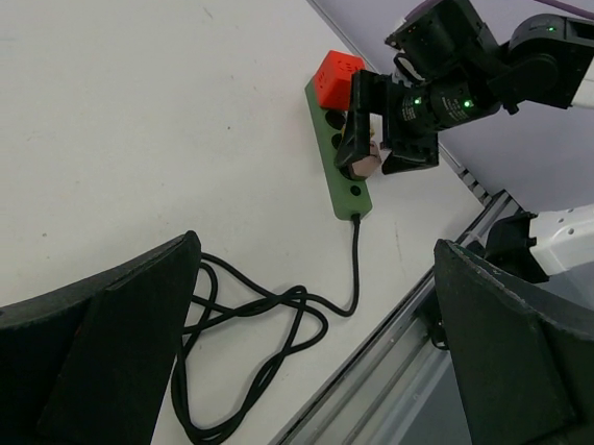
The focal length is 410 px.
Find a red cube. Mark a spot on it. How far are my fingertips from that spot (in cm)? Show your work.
Where the fingertips would meet: at (315, 246), depth ≈ 14.9 cm
Red cube: at (335, 74), depth ≈ 56.9 cm
Forward = object depth − fingertip depth = 56.9 − 14.9 = 42.0 cm
Right of the fingertips ≈ 1.0 cm
Down from the fingertips ≈ -18.9 cm
Distance = √(forward² + right² + down²) = √(42.0² + 1.0² + (-18.9)²) = 46.1 cm
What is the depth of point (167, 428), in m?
0.344
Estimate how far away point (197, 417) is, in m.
0.360
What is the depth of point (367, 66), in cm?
82.7
